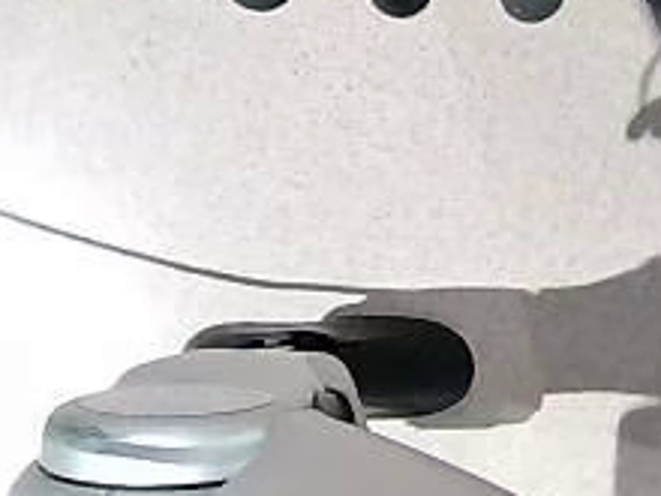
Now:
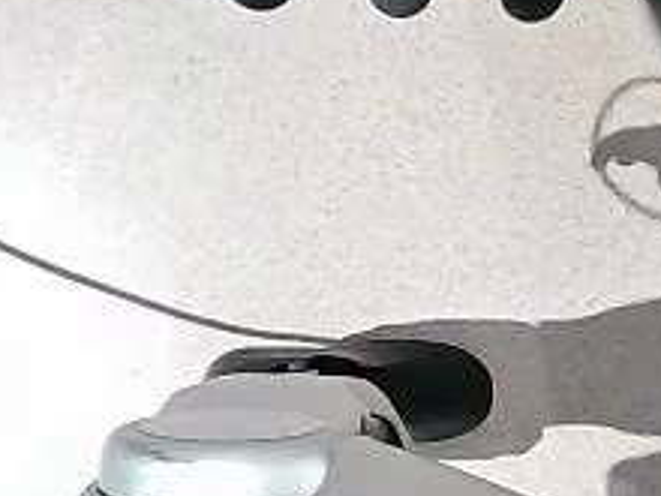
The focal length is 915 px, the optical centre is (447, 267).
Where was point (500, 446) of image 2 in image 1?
[497, 413]
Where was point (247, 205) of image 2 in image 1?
[215, 185]
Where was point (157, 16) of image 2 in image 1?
[110, 1]
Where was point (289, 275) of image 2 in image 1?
[262, 251]
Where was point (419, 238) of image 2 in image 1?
[390, 206]
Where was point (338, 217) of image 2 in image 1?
[307, 190]
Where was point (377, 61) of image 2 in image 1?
[335, 30]
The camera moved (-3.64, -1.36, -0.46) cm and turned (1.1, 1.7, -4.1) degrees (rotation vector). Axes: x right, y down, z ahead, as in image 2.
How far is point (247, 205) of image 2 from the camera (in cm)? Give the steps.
Match in image 1: (215, 185)
Lens distortion: small
With the camera's turn undone = (215, 185) rotated by (-1.1, -1.7, 4.1) degrees = (192, 185)
Parallax in x = 192 − 247 = -55 px
Pixels from centre = 192 − 447 = -255 px
Depth = (focal length × move right − pixels from centre × move ahead) / parallax = (915 × (-3.64) − (-255) × (-0.46)) / (-55) = (-3330.6 − 117.3) / (-55) = -3447.9 / (-55) = 62.7 cm
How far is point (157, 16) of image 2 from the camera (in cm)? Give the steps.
Match in image 1: (110, 1)
Lens distortion: small
With the camera's turn undone = (110, 1) rotated by (-1.1, -1.7, 4.1) degrees = (100, -7)
Parallax in x = 100 − 157 = -57 px
Pixels from centre = 100 − 447 = -347 px
Depth = (focal length × move right − pixels from centre × move ahead) / parallax = (915 × (-3.64) − (-347) × (-0.46)) / (-57) = (-3330.6 − 159.62) / (-57) = -3490.22 / (-57) = 61.2 cm
